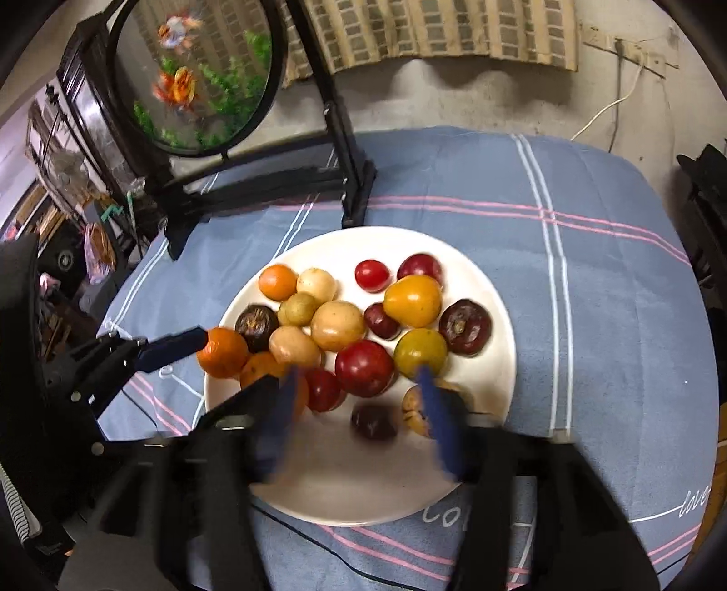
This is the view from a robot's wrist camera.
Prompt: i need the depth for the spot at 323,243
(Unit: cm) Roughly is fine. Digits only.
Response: 28

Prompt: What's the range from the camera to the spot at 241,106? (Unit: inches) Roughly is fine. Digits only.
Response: 10

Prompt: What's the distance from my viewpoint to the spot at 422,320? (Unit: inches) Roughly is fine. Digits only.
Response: 8

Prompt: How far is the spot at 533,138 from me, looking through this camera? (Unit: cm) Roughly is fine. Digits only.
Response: 32

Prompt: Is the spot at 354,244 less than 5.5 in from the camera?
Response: no

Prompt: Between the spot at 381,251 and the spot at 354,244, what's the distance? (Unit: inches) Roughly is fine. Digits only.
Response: 1

